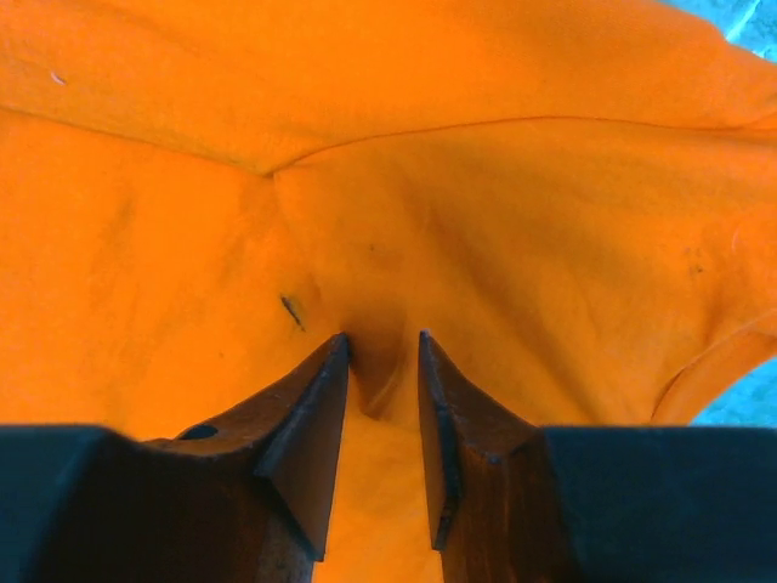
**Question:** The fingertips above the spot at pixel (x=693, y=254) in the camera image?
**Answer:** No.

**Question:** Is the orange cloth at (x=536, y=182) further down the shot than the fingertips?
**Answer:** No.

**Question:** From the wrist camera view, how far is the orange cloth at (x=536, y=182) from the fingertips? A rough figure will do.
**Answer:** Distance from the claw tips to the orange cloth at (x=536, y=182) is estimated at 8 centimetres.

